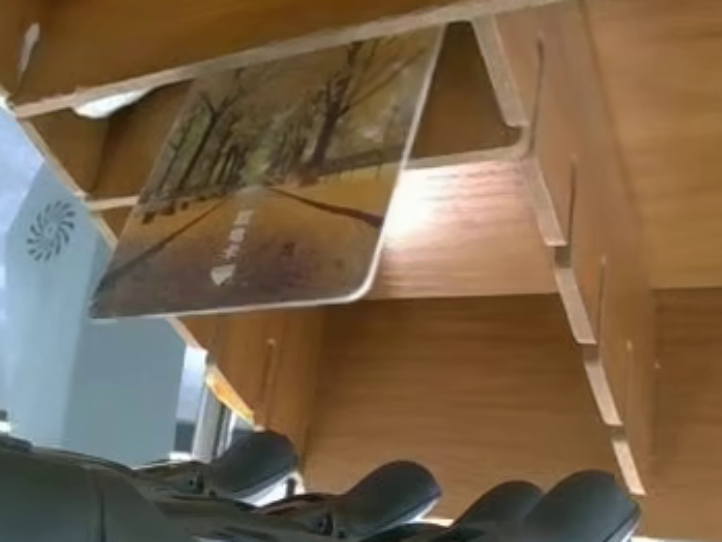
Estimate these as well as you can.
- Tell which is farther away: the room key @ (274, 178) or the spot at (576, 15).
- the spot at (576, 15)
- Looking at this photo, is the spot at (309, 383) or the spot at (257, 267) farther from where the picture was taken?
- the spot at (309, 383)
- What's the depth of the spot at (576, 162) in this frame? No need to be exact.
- about 6 inches
